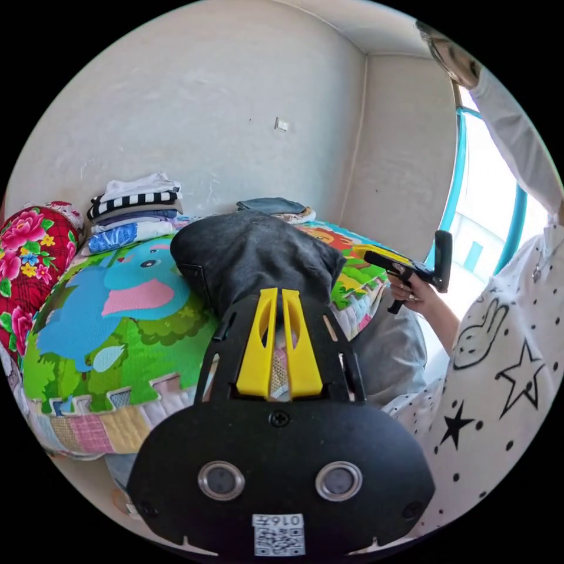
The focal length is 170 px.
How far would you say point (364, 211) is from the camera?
5.563 feet

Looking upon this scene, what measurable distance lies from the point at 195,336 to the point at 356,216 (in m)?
2.06

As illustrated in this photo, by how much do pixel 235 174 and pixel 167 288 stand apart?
98.6cm

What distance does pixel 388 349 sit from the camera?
15.23 inches

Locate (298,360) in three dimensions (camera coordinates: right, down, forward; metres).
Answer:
(0.007, 0.036, 0.070)

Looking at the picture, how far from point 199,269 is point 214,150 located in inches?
38.76

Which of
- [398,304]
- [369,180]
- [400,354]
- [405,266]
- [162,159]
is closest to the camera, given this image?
[405,266]

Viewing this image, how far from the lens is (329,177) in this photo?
149.3cm

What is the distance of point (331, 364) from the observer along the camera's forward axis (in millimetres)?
67

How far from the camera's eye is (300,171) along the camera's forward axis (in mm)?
1251

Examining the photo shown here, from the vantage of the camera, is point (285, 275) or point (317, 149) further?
point (317, 149)

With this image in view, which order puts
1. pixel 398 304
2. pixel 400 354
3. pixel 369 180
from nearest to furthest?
1. pixel 398 304
2. pixel 400 354
3. pixel 369 180

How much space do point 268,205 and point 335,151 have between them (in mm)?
1138

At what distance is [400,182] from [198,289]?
1.97 metres

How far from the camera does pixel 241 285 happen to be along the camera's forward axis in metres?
0.26

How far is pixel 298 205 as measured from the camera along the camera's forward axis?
99.6 cm

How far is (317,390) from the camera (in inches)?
2.26

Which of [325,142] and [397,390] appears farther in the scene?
[325,142]

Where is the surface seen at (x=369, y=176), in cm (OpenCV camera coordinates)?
(97.3, -118.6, 149.3)

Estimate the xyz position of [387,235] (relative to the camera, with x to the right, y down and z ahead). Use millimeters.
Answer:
(1163, -528, 1582)

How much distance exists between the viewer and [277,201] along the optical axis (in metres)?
1.05

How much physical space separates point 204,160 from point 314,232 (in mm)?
813
